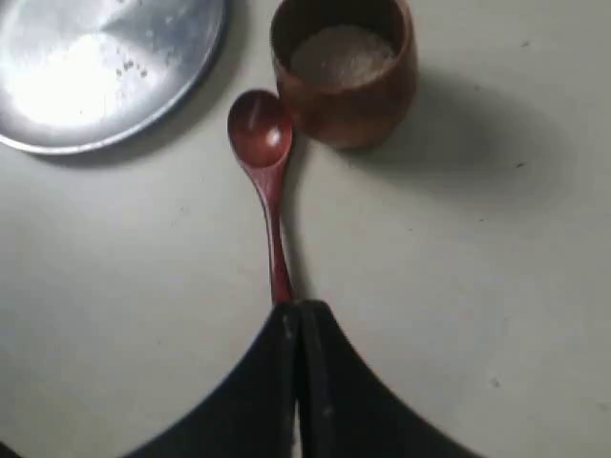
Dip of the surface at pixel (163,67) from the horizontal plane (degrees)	5 deg
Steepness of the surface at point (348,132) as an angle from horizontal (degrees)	84 deg
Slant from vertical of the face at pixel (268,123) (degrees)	73 deg
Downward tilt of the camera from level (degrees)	74 deg
